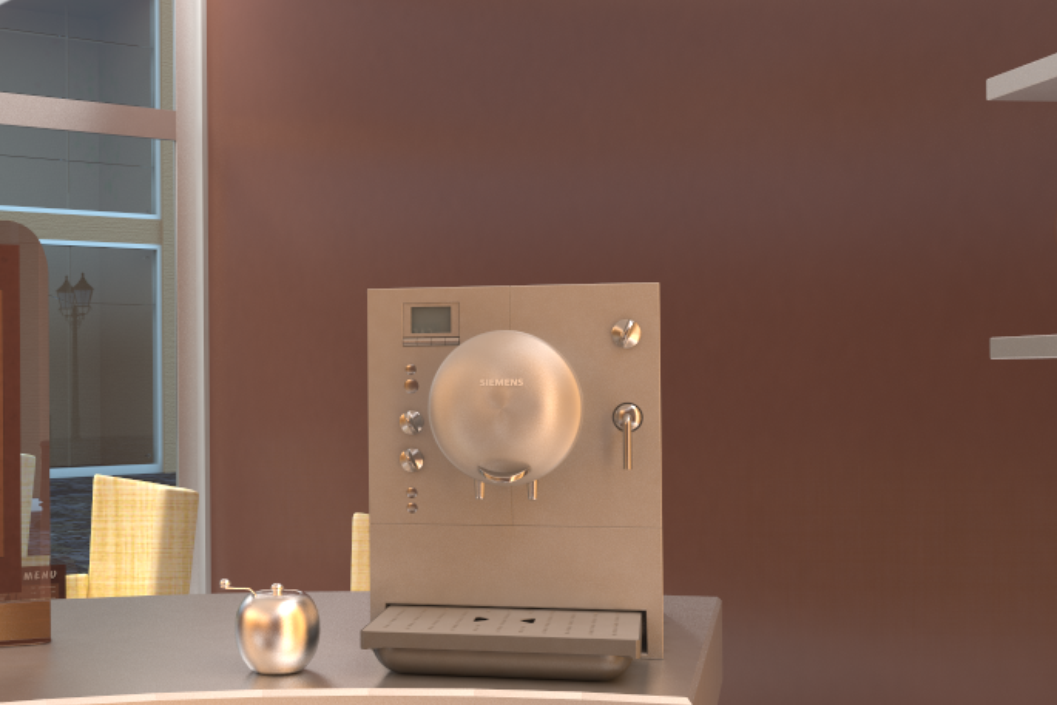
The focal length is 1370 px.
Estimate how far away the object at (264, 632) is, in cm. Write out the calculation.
Endpoints: (220, 582), (309, 662)
Real span ≈ 10.6 cm
Apparent span = √((309 - 220)² + (662 - 582)²) = 120 px
Distance = focal length × real span / apparent span = 1370 × 10.6 / 120 = 121.0 cm
